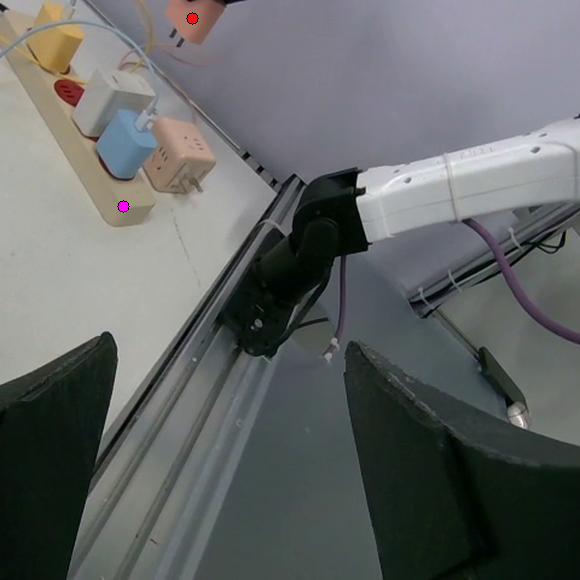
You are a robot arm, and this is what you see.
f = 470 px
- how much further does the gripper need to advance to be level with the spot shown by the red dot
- Approximately 14.7 inches.
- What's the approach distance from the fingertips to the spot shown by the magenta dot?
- About 9.8 inches.
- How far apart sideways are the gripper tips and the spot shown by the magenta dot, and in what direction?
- Close to 4.3 inches to the left.
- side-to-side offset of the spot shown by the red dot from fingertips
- Should be 1.9 inches to the left.
